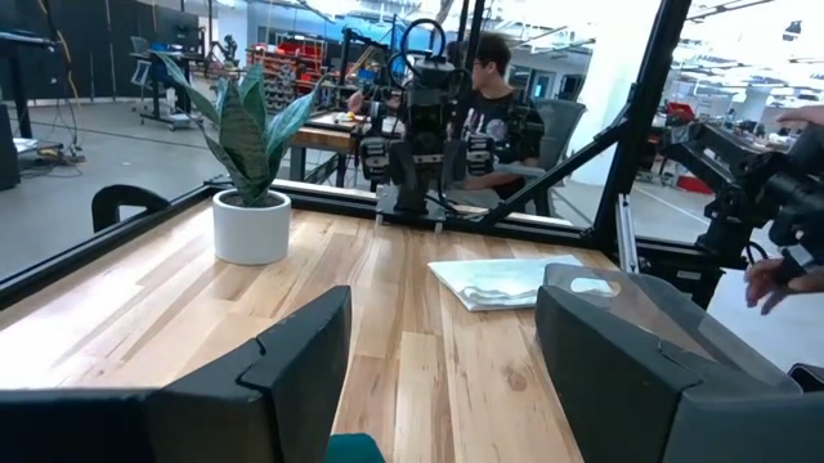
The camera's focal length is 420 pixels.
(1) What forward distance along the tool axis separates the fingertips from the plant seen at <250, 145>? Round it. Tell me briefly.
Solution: 15 inches in the pointing direction.
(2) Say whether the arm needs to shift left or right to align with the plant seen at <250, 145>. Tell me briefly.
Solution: The answer is left.
